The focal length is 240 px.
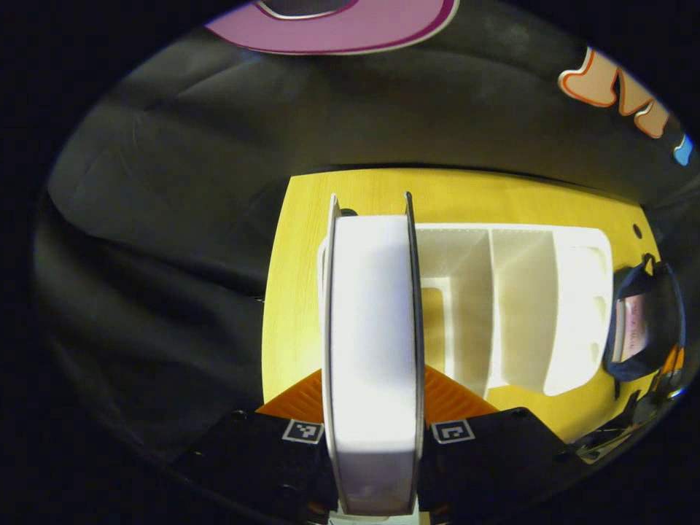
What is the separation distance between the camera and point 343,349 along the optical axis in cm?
8.0

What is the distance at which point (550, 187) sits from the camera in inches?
14.45

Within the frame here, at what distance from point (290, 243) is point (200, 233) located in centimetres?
20.5

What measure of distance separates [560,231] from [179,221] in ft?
1.87

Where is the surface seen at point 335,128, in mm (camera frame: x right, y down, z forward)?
(-27, -211, 276)

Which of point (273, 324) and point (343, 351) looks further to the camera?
point (273, 324)

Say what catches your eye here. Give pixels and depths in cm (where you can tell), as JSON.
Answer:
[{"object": "white bookshelf", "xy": [530, 306], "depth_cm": 22.9}, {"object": "dark blue schoolbag", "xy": [647, 321]}, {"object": "thick white-edged book", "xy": [371, 328], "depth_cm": 8.2}]

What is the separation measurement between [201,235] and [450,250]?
1.515ft

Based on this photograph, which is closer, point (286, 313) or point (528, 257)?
point (528, 257)

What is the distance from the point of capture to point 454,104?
197 mm

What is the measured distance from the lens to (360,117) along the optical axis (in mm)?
247

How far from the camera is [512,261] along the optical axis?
26.7 centimetres

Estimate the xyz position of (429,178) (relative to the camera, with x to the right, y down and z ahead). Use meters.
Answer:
(0.154, -0.193, 0.420)

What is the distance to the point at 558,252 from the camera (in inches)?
6.79

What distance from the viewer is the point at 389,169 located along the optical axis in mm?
438

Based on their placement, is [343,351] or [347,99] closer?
[343,351]

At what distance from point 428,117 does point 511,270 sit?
10.62 inches

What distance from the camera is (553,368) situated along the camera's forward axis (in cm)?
15.7
